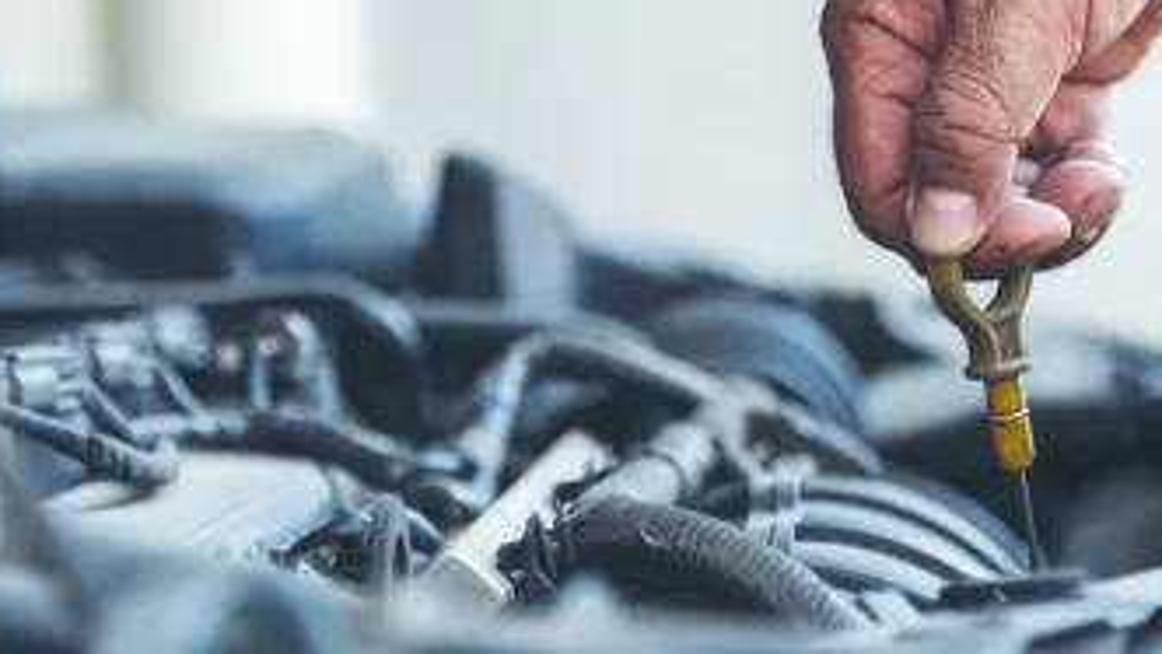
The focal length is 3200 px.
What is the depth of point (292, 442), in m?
1.131
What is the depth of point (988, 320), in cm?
103.6
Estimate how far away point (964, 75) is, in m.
1.045
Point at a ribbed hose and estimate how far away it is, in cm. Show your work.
Location: (701, 561)
Opposite edges: (572, 519), (862, 620)
Apparent size = √((862 - 572)² + (620 - 519)²) = 307 px
Real size ≈ 8.5 cm
Distance = focal length · real size / apparent size = 3200 · 8.5 / 307 = 88.6 cm
